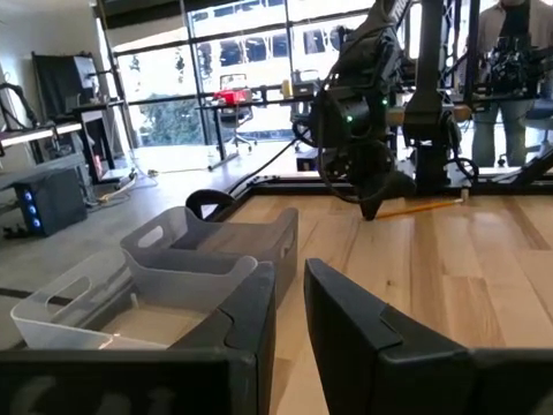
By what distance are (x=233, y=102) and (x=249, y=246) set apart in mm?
4135

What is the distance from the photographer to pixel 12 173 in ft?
10.094

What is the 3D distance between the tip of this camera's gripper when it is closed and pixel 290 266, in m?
0.358

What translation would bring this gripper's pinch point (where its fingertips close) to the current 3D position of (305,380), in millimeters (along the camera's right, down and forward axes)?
(21, 124, 200)

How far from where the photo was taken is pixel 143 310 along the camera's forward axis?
430mm

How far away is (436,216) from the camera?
61.8 cm

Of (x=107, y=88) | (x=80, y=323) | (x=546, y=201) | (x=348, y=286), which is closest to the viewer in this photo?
(x=348, y=286)

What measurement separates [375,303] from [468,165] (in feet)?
2.469

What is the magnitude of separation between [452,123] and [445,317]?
39.2 centimetres

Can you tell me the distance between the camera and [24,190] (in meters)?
2.935

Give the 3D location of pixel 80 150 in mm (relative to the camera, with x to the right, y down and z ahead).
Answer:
(-2112, -614, 3870)

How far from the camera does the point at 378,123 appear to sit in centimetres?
53.4

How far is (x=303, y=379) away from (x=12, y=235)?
3767 millimetres

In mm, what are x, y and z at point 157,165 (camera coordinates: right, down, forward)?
(-1567, -551, 4807)

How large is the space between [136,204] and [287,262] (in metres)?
3.548

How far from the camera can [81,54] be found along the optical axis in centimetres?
422.5

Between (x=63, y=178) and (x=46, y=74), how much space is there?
1535mm

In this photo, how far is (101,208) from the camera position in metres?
3.731

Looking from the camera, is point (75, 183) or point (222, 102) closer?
point (75, 183)

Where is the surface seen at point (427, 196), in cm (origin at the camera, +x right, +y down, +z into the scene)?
(27.6, -2.0, 70.2)

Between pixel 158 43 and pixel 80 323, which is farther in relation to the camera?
pixel 158 43

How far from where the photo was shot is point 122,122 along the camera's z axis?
183.72 inches

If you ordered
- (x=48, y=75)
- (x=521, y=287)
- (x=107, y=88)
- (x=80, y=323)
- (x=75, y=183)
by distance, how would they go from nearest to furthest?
1. (x=80, y=323)
2. (x=521, y=287)
3. (x=75, y=183)
4. (x=48, y=75)
5. (x=107, y=88)

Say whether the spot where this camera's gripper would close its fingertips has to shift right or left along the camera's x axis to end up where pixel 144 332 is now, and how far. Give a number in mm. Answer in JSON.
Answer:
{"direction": "left", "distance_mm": 145}

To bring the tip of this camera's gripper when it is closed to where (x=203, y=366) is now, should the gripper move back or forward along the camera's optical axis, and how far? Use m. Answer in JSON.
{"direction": "back", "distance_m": 0.075}

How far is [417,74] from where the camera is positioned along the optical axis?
0.640 metres

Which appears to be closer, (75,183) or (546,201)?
(546,201)
